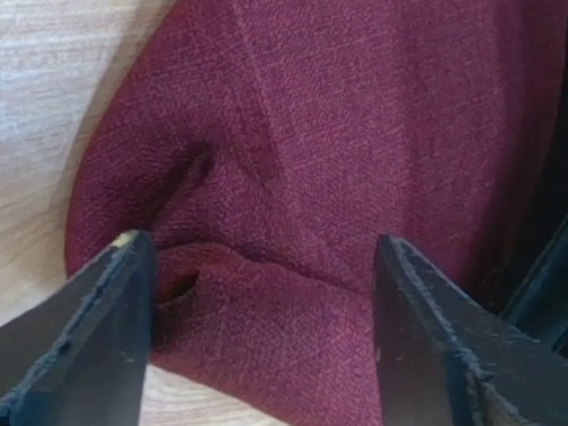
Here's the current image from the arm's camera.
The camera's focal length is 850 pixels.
The picture puts the napkin @ (381, 66) at a depth of 216 millimetres.
Measured from the camera, the spot at (503, 114) is 248 millimetres away.
Looking through the camera, the spot at (530, 370) is about 91 millimetres away.
